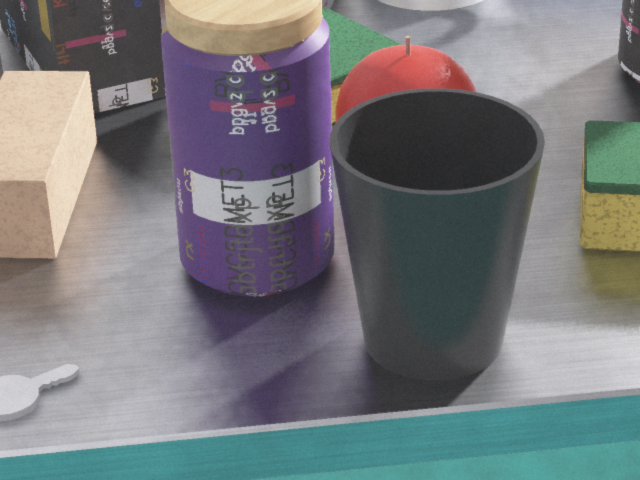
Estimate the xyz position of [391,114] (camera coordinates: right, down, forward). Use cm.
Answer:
(3.2, -5.5, 72.7)

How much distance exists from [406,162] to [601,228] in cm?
11.6

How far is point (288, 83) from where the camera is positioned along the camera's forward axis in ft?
2.352

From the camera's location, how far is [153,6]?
3.004 ft

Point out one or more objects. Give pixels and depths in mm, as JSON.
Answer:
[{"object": "jar", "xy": [250, 141], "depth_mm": 726}, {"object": "cup", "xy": [435, 240], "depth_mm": 670}]

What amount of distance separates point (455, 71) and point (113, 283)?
0.202 metres

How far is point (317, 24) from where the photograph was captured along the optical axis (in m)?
0.724

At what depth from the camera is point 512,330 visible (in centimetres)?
75.2

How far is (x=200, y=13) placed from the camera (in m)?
0.711

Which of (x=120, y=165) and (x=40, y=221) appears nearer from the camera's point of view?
(x=40, y=221)

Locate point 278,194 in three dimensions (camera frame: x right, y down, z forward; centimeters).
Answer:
(-1.9, -2.1, 74.4)

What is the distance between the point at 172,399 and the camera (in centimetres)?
71.6

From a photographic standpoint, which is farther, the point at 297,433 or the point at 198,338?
the point at 198,338

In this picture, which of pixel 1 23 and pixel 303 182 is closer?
pixel 303 182

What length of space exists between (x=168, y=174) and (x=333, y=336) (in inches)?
6.73

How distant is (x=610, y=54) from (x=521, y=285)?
250 mm

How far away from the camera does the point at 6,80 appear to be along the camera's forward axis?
2.868ft

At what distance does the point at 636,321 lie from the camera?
75.5cm
